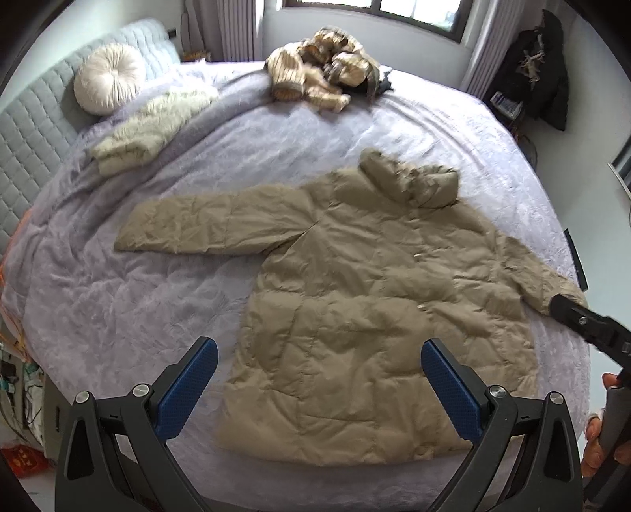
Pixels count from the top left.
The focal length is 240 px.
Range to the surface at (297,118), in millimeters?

673 millimeters

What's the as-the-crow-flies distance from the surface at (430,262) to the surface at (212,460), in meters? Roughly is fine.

0.51 meters

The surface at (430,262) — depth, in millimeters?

435 millimeters

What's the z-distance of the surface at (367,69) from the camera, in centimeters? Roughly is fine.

68 centimeters

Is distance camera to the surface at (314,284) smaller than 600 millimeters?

yes

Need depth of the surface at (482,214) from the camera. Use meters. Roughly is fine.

0.50 meters

